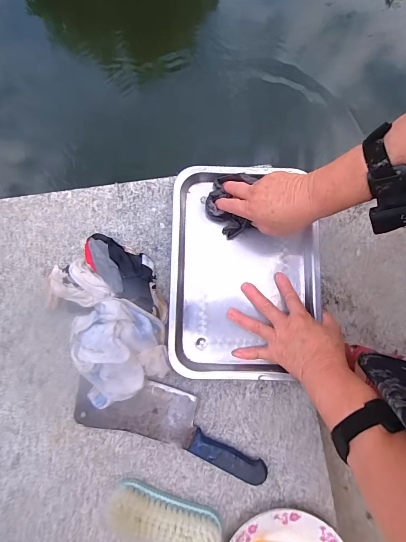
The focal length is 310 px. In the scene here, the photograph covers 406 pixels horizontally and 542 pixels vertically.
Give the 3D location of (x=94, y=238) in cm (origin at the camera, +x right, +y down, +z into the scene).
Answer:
(-16.0, -4.8, 45.8)

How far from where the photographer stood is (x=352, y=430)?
31.5cm

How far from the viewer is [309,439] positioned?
0.43m

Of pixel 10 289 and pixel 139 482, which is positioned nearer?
pixel 139 482

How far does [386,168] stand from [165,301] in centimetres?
31.7

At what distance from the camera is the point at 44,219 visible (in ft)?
1.62

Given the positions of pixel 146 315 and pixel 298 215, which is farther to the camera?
pixel 146 315

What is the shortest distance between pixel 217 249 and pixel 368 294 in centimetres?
35.7

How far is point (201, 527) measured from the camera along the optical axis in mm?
396

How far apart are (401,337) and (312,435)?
9.35 inches

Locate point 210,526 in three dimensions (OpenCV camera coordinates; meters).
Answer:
(0.010, 0.328, 0.398)

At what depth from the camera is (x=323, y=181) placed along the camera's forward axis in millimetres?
353

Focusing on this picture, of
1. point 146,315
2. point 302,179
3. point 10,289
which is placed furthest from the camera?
point 10,289

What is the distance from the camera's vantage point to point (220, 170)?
18.93 inches

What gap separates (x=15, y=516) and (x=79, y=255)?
0.36 m

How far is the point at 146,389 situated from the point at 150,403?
0.02 m

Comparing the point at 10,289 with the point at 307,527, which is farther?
the point at 10,289

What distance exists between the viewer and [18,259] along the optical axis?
1.590 feet

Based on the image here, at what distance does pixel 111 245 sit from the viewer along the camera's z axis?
45.1 cm

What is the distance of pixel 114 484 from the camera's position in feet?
1.41

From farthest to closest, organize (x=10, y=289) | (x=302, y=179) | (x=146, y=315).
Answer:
(x=10, y=289) → (x=146, y=315) → (x=302, y=179)

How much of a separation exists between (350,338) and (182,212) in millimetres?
357

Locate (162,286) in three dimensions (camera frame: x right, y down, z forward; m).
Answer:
(-0.063, 0.023, 0.474)
